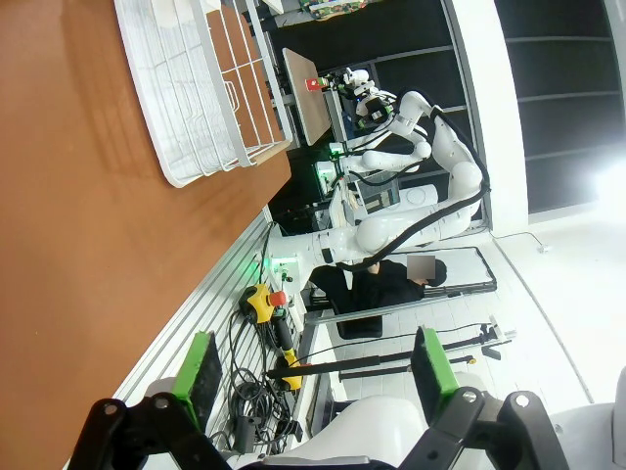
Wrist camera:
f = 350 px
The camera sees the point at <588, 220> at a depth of 349 centimetres.
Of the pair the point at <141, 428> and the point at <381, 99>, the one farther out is the point at <381, 99>.
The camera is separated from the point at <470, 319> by 304 centimetres.
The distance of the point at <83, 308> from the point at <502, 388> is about 279 centimetres.
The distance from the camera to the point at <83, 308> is 31 centimetres.
